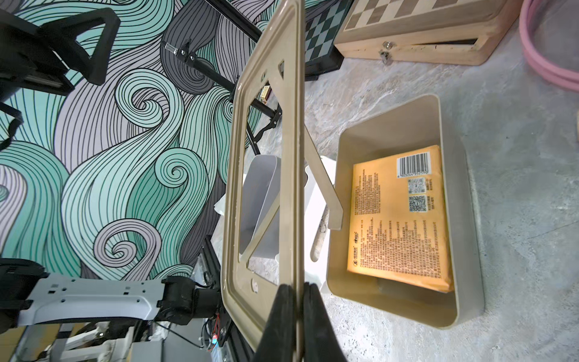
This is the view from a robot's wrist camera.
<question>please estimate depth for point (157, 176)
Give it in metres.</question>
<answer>Roughly 0.683 m.</answer>
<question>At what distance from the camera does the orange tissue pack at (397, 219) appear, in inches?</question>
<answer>About 7.6 in from the camera.</answer>
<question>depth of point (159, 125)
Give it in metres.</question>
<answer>Somewhere near 0.661 m.</answer>
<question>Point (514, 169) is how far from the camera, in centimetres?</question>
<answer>Point (514, 169) sits about 18.8 cm away.</answer>
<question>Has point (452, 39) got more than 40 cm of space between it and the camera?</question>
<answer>No.</answer>
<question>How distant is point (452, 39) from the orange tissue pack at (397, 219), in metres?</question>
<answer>Around 0.220 m, point to point.</answer>
